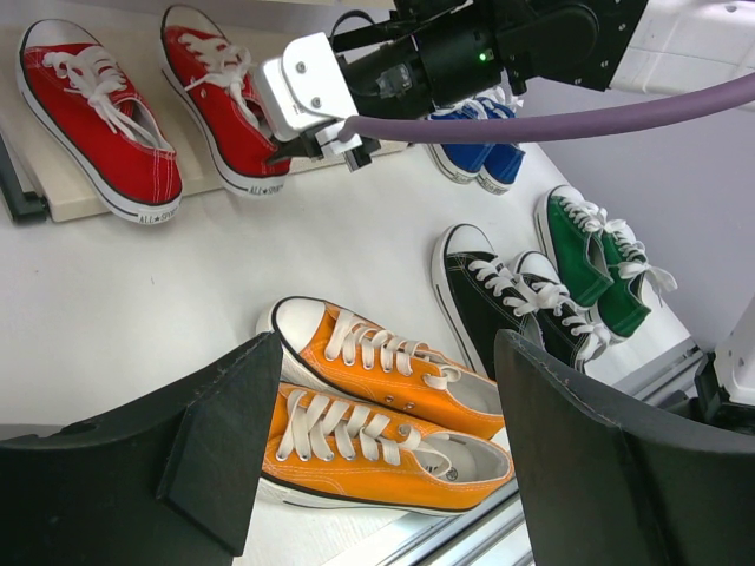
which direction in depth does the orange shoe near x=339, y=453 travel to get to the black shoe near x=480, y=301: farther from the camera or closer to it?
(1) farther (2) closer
(1)
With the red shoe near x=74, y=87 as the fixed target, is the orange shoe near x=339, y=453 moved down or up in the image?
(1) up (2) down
(1)
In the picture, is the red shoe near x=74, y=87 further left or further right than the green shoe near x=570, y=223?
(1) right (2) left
(2)
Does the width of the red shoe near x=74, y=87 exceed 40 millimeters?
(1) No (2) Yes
(2)
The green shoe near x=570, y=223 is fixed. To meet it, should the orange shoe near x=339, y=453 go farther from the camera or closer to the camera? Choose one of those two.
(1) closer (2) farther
(2)
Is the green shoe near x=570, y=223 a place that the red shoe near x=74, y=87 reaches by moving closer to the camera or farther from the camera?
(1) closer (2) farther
(2)
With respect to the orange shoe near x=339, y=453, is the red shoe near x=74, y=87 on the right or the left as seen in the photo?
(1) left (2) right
(1)
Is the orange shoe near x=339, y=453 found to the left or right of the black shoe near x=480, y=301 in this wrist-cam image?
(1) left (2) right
(1)
